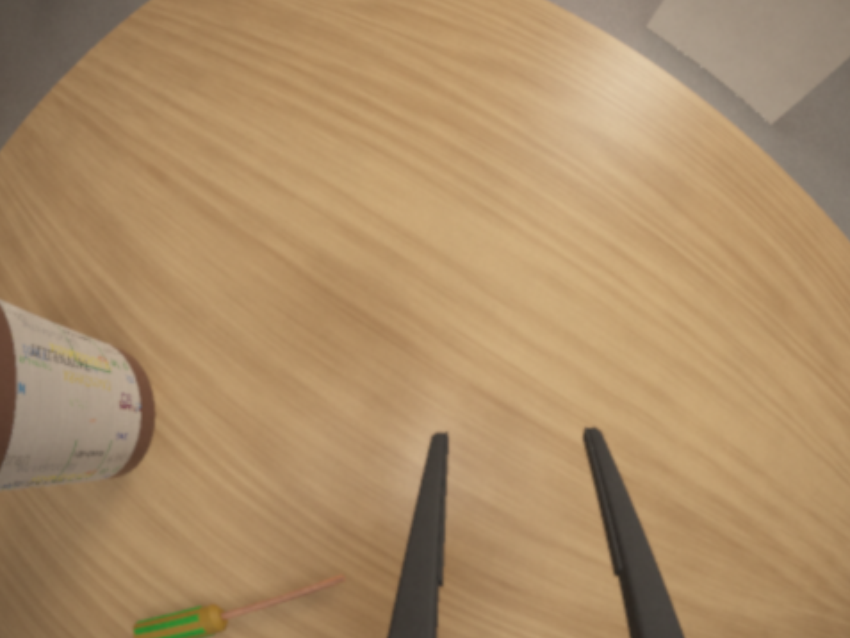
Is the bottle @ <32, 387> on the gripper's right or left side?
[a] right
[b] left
b
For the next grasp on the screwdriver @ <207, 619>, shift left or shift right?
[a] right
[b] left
b
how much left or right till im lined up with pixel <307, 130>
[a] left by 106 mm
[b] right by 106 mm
a
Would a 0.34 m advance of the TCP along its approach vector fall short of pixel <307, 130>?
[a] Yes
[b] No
b
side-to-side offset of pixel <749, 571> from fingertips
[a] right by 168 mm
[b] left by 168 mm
a
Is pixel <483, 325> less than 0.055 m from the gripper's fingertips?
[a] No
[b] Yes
a
